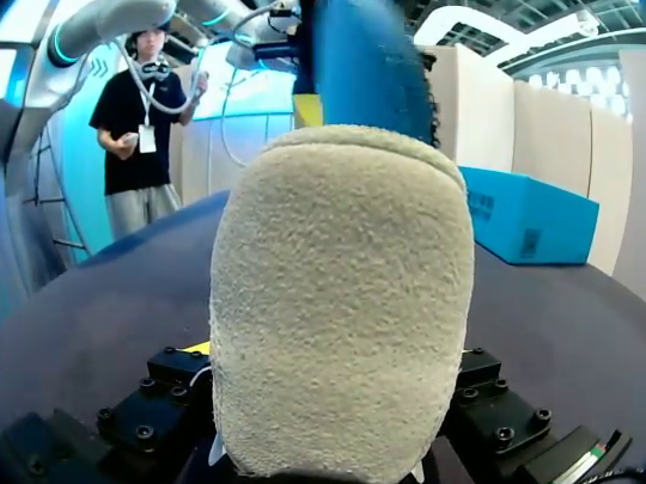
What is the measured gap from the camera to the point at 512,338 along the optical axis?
0.527ft

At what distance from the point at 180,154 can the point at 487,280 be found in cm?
223.0

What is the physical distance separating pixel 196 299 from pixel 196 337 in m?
0.055

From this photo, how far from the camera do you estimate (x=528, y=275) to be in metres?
0.282

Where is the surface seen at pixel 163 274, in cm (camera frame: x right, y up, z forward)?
(-17.8, -3.6, 23.9)

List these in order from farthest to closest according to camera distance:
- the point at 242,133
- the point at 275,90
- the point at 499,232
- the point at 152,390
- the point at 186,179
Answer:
the point at 186,179, the point at 242,133, the point at 275,90, the point at 499,232, the point at 152,390

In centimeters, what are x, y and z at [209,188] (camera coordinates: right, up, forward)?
(-88.9, 42.4, 181.3)

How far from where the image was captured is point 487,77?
4.242ft

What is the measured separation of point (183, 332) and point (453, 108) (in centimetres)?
180.5

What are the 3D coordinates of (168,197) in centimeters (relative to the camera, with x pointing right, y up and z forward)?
(-74.6, 21.4, 103.8)

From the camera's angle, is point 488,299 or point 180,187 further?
point 180,187

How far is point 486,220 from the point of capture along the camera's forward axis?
388 mm

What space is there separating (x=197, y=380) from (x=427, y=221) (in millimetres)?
86

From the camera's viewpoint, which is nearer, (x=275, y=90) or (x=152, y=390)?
(x=152, y=390)

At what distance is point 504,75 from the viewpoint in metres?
1.329

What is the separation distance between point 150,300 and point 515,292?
0.397 m

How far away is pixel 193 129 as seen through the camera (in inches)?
66.14

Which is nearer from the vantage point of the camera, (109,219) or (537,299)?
(537,299)

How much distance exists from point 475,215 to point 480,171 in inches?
3.46

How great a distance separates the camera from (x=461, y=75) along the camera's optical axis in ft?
4.072

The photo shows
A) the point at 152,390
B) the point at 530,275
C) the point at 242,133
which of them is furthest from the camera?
the point at 242,133

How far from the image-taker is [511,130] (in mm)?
1516

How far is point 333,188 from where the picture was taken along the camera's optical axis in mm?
54
